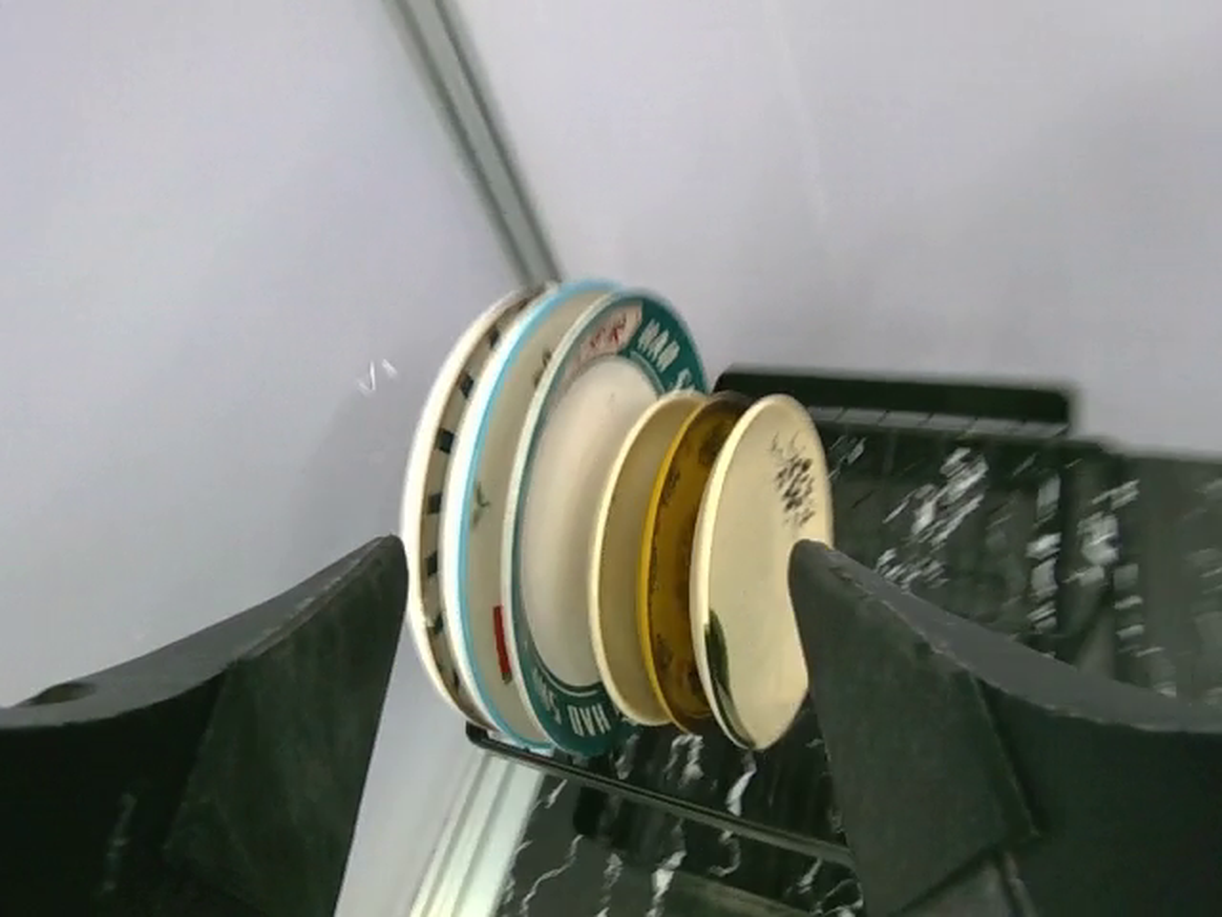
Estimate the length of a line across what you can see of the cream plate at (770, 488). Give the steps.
Physical size ≈ 14.6 cm
Edges: (730, 739), (786, 396)
Apparent size = √((786 − 730)² + (739 − 396)²) = 348 px
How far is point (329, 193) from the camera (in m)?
0.42
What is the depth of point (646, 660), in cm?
27.9
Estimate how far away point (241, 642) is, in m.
0.09
